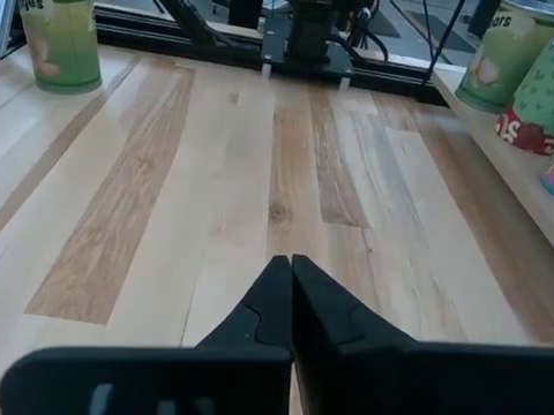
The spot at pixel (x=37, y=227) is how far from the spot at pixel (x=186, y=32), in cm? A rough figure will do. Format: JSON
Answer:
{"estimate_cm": 35}
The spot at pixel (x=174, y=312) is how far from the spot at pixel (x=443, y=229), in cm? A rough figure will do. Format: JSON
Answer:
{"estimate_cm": 23}
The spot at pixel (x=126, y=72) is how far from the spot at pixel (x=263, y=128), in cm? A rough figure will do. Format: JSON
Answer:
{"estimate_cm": 19}
